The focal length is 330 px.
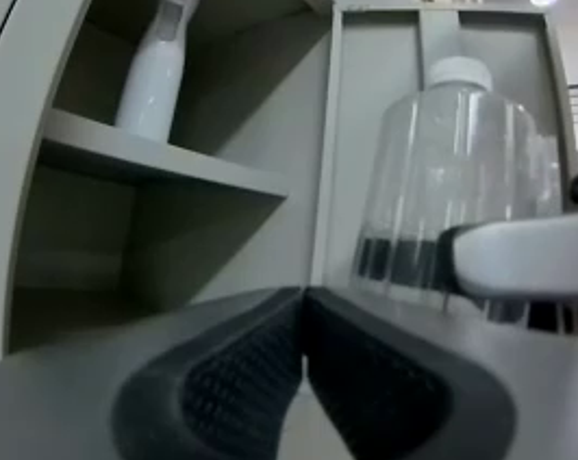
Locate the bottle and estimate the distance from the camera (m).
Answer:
(459, 168), 0.122 m

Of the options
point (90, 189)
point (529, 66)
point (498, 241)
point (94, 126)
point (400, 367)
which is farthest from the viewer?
point (90, 189)

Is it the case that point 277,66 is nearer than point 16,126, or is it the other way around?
point 16,126

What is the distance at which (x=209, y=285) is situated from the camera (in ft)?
1.408

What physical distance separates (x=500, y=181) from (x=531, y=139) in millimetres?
34

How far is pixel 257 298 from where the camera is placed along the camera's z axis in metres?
0.108

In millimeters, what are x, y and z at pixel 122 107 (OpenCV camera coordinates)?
(-158, -107, 271)

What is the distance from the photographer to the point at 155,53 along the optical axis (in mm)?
268

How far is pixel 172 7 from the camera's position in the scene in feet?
0.847

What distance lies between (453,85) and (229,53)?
0.404 meters

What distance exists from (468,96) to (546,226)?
0.224 ft

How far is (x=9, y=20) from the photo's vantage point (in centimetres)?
9.7

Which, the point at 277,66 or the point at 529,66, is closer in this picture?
the point at 529,66

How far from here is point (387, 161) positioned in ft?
0.480

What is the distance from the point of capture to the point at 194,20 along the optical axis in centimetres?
39.0

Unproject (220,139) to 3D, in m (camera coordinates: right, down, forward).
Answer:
(-0.096, -0.122, 0.437)

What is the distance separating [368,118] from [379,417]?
29.0 cm

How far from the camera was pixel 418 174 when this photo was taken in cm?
13.1
